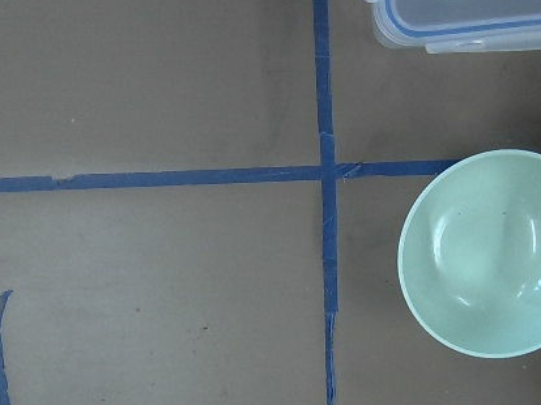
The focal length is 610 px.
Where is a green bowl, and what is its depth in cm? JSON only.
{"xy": [503, 243], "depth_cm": 44.3}
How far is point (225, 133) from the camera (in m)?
0.42
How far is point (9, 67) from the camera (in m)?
0.41
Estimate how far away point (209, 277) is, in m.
0.44
